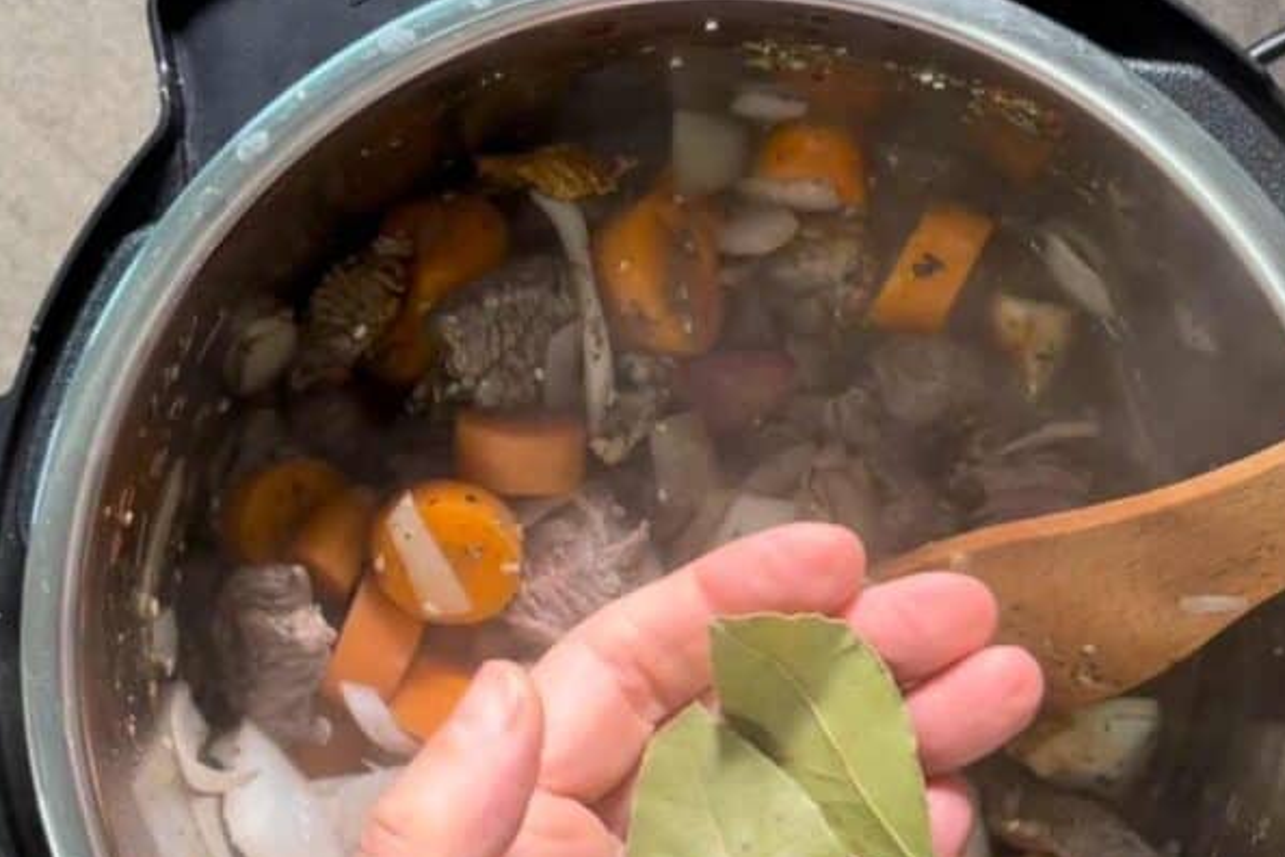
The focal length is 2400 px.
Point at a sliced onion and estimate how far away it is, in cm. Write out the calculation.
Pixel: (587, 308)
Endpoints: (565, 202), (606, 427)
Apparent size = sqrt((606 - 565)**2 + (427 - 202)**2) = 229 px
Real size ~ 4.6 cm
Distance from the camera = focal length * real size / apparent size = 2400 * 4.6 / 229 = 48.2 cm
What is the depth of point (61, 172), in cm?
51.1
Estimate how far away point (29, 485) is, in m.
0.412
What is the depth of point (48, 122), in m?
0.510
